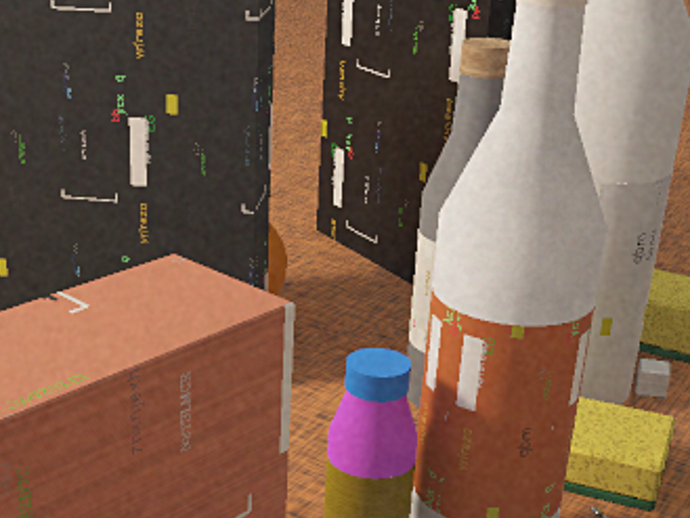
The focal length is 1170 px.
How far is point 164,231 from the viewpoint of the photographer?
0.740m

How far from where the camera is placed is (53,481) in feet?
1.051

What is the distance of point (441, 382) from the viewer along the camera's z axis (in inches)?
21.95

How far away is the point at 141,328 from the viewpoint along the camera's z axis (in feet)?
1.173

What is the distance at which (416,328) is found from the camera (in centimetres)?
75.0

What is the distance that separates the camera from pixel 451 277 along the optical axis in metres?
0.538

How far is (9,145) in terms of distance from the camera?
28.77 inches

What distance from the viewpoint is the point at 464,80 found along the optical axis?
0.697m

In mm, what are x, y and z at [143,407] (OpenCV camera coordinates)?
(-60, 44, 341)

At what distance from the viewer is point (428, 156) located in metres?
0.908
